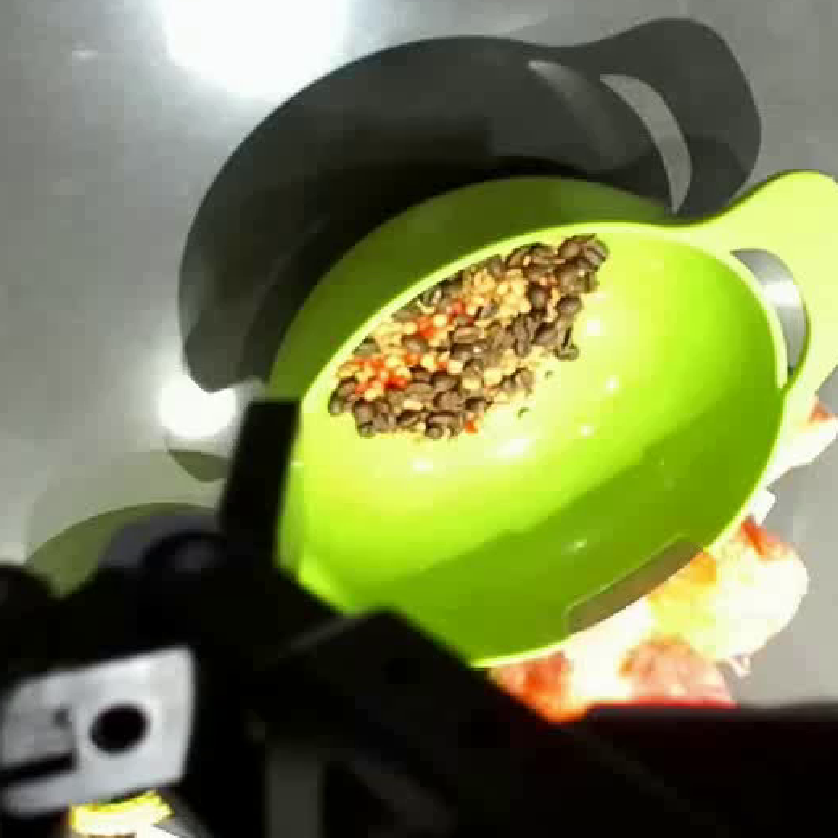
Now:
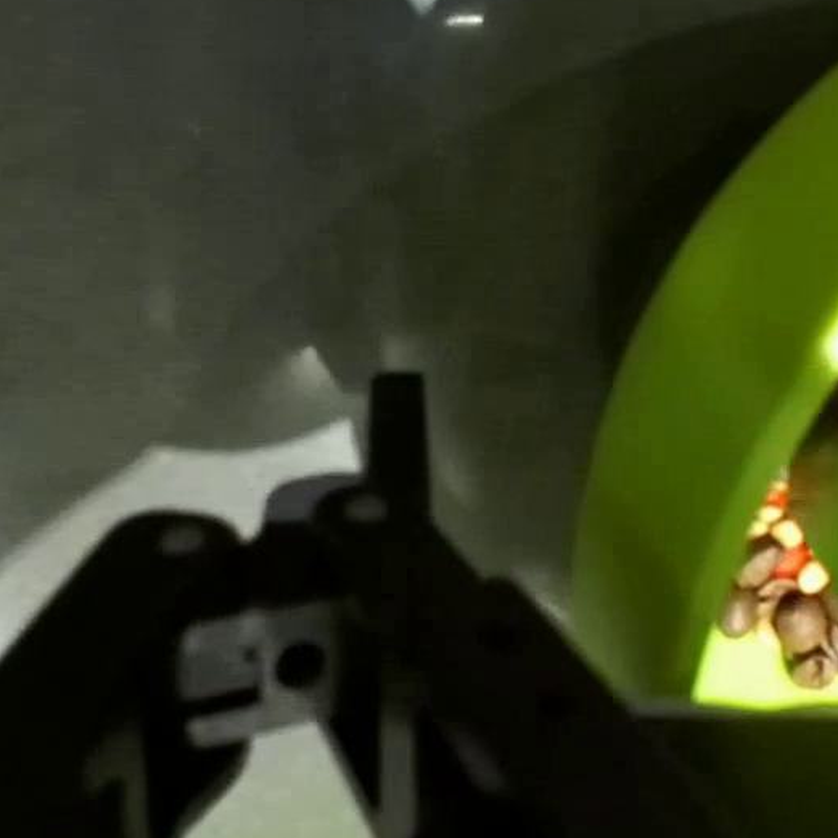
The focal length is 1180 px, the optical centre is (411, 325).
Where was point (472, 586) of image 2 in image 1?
on the gripper
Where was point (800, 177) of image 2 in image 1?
[364, 283]
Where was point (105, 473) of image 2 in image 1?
[63, 337]
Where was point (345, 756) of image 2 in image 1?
on the gripper
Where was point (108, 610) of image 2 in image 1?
on the gripper
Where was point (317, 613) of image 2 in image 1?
on the gripper
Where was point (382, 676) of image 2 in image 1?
on the gripper
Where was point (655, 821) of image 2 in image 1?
on the gripper
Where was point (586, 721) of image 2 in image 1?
on the gripper
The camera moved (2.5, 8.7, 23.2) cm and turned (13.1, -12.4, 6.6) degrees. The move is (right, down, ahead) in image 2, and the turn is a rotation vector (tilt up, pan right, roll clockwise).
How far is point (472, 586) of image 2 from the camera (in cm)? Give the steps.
Match in image 1: it moves with the camera, so can't triangulate
Depth: about 10.3 cm
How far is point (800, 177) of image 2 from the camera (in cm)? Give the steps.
Match in image 1: (364, 283)
Lens distortion: small
Corrected for the turn = (364, 283) rotated by (-13.1, 12.4, -6.6) degrees = (635, 548)
Disparity in y = 548 - 177 = 371 px
Pixels from centre = 548 - 325 = 223 px
Depth = (focal length * move down - pixels from centre * move ahead) / disparity = (1180 * 8.7 - 223 * 23.2) / 371 = (10266 - 5173.6) / 371 = 5092.4 / 371 = 13.7 cm
